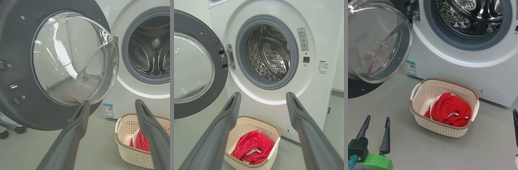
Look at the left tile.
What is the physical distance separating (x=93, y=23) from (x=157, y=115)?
0.55 m

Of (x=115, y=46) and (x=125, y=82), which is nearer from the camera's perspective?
(x=115, y=46)

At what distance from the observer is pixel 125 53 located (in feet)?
1.74

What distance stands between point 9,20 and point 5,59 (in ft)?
0.24

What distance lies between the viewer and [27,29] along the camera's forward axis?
0.26m

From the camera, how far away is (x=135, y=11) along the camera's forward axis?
1.435 feet

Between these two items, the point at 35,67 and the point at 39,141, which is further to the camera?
the point at 39,141

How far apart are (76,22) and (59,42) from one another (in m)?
0.08

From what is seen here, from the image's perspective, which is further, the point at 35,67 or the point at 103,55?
the point at 103,55

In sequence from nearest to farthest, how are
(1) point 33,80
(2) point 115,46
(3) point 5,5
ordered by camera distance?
(3) point 5,5 < (1) point 33,80 < (2) point 115,46

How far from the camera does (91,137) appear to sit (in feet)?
2.15

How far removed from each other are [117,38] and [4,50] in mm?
431

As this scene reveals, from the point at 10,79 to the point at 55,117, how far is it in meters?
0.15

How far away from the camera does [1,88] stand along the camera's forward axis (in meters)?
0.25

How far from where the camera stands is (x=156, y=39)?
660mm

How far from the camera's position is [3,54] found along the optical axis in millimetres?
243

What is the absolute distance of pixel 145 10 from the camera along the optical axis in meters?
0.42

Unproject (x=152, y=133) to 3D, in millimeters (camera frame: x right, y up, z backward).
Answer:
(39, -29, -61)

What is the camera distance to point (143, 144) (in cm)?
43.6

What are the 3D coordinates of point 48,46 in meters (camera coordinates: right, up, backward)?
(-0.080, 0.086, -0.278)

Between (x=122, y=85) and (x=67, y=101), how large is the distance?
13.20 inches

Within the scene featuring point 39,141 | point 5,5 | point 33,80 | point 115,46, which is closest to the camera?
point 5,5

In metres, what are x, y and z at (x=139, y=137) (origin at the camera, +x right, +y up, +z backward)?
(0.235, -0.233, -0.469)
